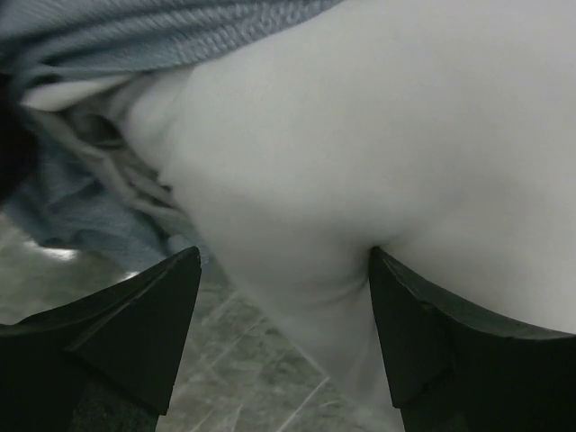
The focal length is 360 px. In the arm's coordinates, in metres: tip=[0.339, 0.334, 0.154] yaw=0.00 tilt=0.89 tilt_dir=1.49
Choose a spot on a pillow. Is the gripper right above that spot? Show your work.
Pillow: at (378, 135)
Where the gripper would land: (282, 258)
Gap right in the picture ≈ 0.031 m
Gap up in the picture ≈ 0.045 m
Picture right, in the arm's axes = (cos(yaw), sin(yaw)) = (cos(0.00), sin(0.00)) = (1.000, 0.000)
Picture up, in the arm's axes = (-sin(yaw), cos(yaw)) = (0.000, 1.000)
Move = gap right · picture right + gap up · picture up = 0.031 · (1.000, 0.000) + 0.045 · (0.000, 1.000) = (0.031, 0.045) m
Goal = tip + move = (0.339, 0.334) + (0.031, 0.045) = (0.370, 0.379) m
Distance to move = √(0.031² + 0.045²) = 0.055 m
Lined up (within 0.02 m)? 0.055 ≥ 0.02, so no
